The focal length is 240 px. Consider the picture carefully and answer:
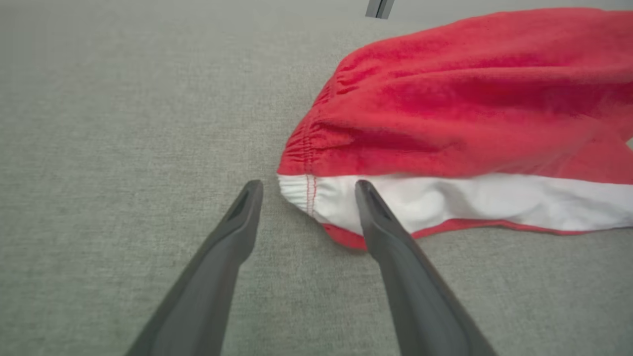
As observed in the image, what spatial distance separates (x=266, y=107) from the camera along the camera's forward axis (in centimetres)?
18.0

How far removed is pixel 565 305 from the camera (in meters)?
0.133

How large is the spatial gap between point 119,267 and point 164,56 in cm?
17.8

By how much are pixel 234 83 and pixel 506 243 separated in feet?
0.723

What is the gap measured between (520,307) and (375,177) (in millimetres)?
112

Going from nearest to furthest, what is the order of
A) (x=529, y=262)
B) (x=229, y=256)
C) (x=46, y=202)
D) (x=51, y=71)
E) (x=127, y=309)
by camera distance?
(x=229, y=256) < (x=127, y=309) < (x=46, y=202) < (x=529, y=262) < (x=51, y=71)

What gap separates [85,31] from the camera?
22.3 cm

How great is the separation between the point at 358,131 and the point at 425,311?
0.076 metres

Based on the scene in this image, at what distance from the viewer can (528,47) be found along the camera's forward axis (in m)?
0.135

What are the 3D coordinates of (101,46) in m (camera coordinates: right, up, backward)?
(-0.191, 0.109, -0.207)

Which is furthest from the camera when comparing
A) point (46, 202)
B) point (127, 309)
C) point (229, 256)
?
point (46, 202)

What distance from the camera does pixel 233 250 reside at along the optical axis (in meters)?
0.076

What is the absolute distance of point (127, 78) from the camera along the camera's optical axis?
7.20 inches

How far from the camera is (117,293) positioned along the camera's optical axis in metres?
0.103

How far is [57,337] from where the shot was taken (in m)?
0.091

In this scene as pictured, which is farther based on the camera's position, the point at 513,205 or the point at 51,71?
the point at 51,71

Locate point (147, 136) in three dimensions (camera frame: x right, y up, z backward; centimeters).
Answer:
(-10.7, 2.0, -15.1)

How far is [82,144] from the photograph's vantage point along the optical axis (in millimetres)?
143

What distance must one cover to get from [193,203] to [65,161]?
3.28 inches

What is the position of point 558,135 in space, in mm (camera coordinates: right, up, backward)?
(141, 20, -136)

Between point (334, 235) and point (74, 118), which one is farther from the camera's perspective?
point (74, 118)

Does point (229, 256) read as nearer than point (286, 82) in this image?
Yes

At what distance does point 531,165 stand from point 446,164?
0.068 metres
